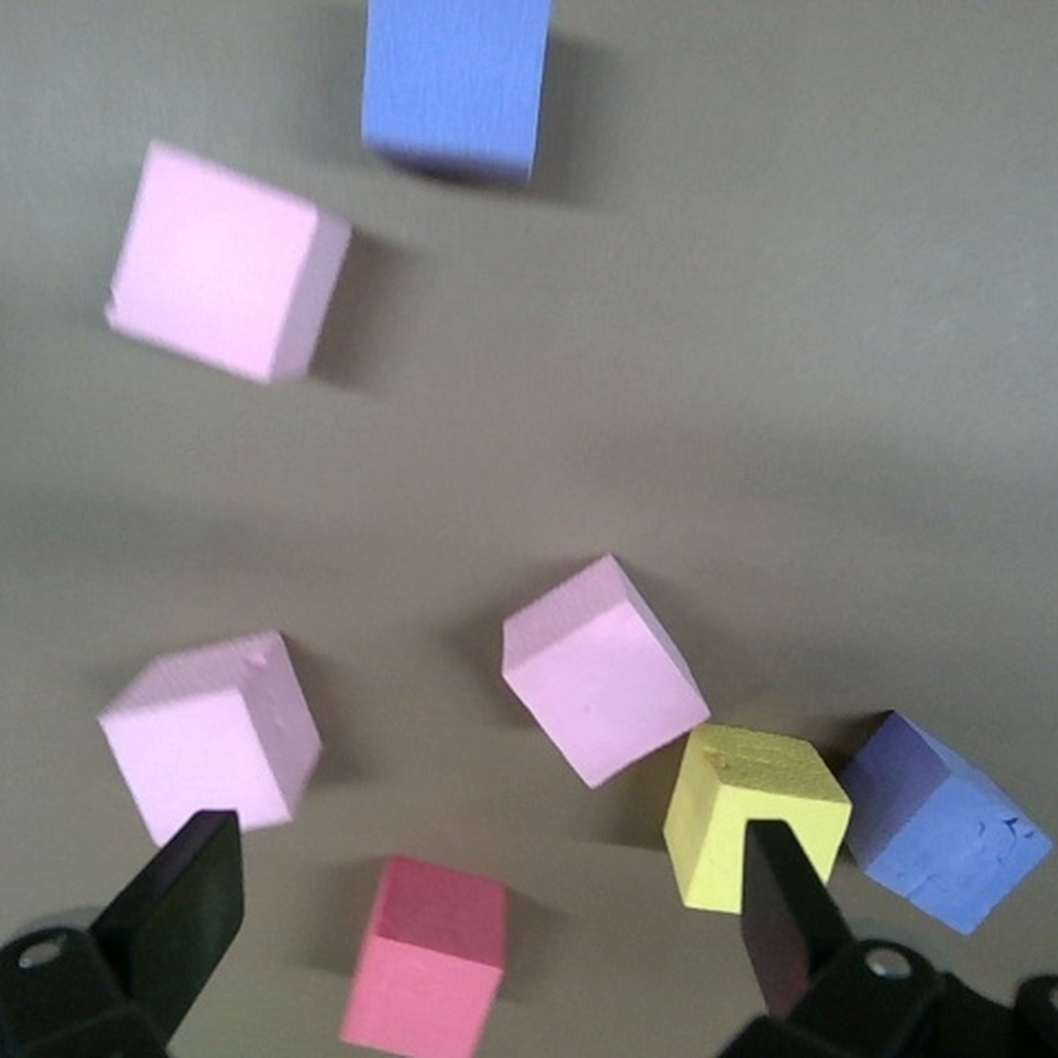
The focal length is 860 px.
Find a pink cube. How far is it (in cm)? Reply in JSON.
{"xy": [212, 735], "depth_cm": 34.2}
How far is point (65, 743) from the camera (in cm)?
40.9
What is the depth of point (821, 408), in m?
0.377
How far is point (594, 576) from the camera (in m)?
0.377
